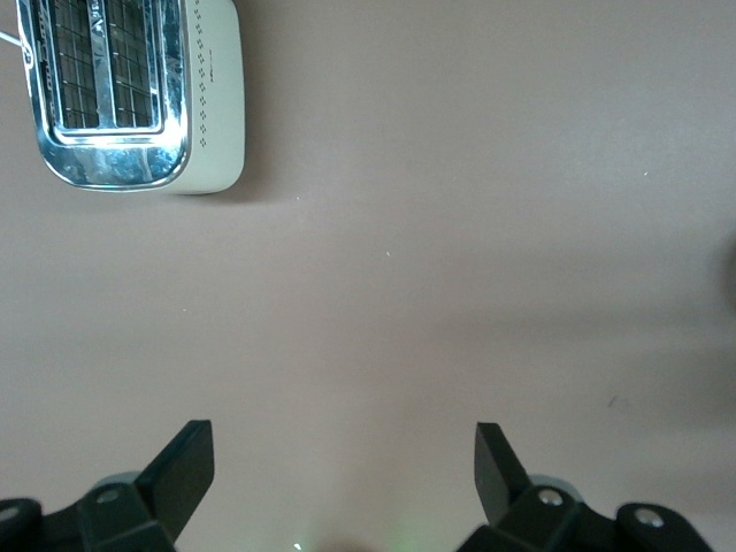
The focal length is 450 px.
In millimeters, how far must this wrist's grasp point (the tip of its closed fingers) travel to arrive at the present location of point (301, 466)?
536

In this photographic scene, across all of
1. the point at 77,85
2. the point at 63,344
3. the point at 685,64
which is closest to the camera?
the point at 77,85

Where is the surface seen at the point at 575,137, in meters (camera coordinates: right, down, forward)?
(0.255, -0.179, 0.553)

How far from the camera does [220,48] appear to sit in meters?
0.48

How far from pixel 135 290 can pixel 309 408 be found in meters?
0.30

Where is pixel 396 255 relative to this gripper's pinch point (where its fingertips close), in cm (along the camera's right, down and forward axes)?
(4.3, -9.5, 42.6)

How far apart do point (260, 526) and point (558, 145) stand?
26.91 inches

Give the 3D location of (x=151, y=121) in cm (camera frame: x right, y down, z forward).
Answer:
(-21.3, -15.5, 42.8)

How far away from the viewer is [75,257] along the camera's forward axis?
0.62m

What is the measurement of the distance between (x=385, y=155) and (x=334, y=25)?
0.17 meters

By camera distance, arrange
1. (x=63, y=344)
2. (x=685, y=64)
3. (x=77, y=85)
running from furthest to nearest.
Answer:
(x=63, y=344), (x=685, y=64), (x=77, y=85)

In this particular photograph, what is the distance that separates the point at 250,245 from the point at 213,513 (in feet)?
1.36

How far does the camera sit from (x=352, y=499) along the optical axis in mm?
653

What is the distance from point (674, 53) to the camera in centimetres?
53.1

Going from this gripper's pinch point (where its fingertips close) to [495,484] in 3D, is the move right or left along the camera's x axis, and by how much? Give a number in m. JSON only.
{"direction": "right", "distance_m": 0.045}

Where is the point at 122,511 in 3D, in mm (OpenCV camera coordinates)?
(-58, 54, 103)

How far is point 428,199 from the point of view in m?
0.58

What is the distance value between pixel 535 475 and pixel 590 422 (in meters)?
0.11

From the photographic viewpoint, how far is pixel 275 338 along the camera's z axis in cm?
61.9

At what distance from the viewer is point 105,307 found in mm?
627

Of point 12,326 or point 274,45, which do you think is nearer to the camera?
point 274,45

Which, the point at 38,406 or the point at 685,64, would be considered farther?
the point at 38,406

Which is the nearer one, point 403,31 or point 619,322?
point 403,31

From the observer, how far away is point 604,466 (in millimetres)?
622

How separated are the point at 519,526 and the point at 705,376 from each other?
0.65 m

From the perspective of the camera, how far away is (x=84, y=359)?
0.64 metres

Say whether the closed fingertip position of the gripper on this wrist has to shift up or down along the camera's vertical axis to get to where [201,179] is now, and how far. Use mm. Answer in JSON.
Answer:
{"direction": "up", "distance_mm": 172}
